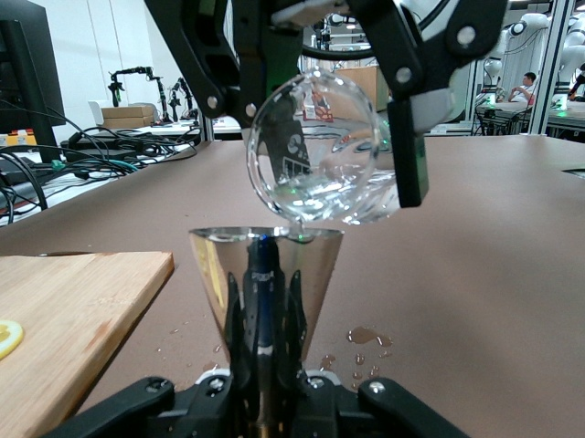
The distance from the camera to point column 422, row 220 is 0.463 metres.
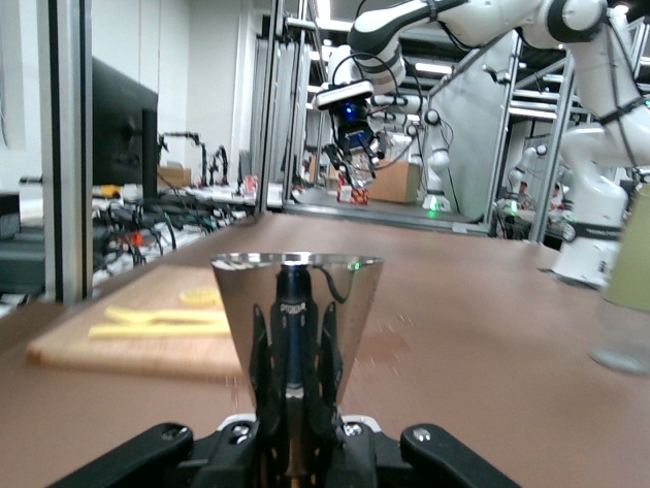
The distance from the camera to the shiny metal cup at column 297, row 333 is 0.096 metres.
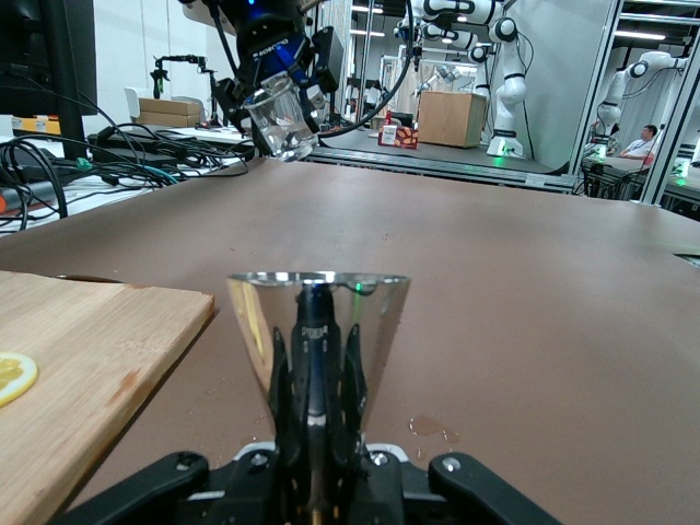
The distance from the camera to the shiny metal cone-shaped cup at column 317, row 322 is 0.098 metres.
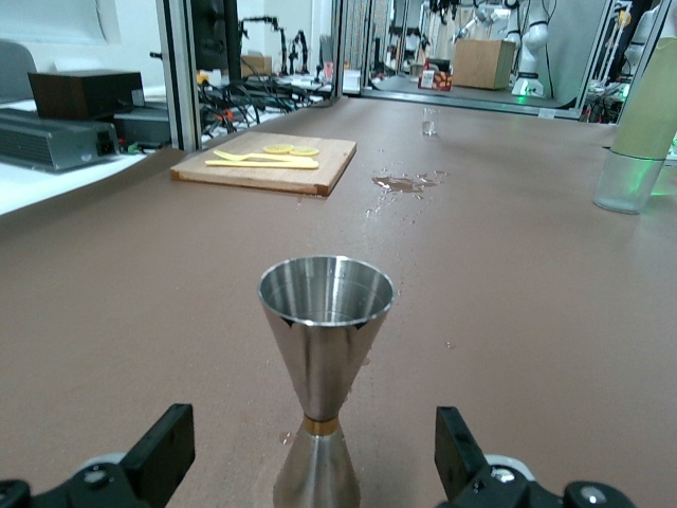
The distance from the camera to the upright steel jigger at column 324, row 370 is 0.136 metres.
